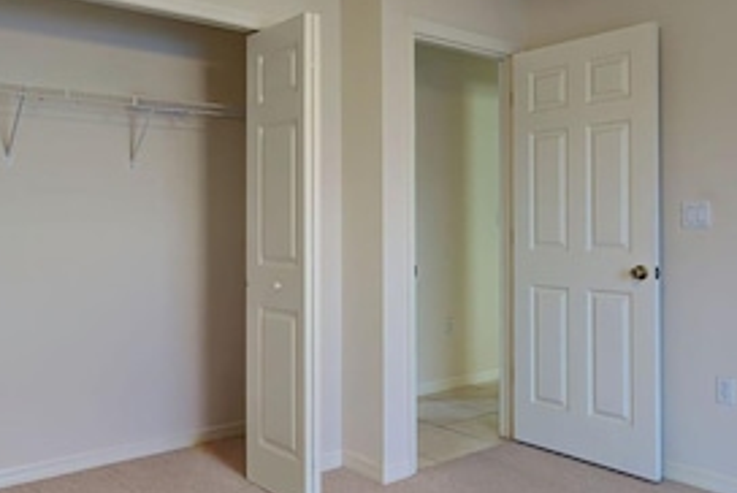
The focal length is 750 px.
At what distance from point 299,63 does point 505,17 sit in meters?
1.44

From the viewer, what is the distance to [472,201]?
5334 millimetres

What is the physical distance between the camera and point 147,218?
359cm

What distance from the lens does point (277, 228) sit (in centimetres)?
321

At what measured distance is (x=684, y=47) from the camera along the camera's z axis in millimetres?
3464

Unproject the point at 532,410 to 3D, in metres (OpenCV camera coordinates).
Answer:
(0.82, 0.82, 4.00)

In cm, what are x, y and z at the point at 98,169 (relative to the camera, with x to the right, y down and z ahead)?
(-128, -37, 341)

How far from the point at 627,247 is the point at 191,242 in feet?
6.89

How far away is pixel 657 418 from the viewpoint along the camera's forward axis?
11.6ft

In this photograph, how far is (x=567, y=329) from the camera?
12.5ft

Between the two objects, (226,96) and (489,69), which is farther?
(489,69)

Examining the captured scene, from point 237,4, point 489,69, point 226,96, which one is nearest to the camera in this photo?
point 237,4

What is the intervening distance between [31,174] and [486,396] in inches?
127

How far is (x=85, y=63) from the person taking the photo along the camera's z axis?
3315mm

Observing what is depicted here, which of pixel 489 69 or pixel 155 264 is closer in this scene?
pixel 155 264

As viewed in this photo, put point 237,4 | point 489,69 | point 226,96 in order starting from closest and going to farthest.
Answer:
point 237,4 < point 226,96 < point 489,69

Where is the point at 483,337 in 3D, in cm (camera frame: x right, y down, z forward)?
(80, 63, 549)

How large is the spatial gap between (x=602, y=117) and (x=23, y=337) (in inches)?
112

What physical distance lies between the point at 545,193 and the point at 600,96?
1.79 feet

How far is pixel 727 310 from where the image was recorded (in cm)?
339

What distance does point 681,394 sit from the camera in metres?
3.56

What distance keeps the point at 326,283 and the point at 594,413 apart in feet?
4.70
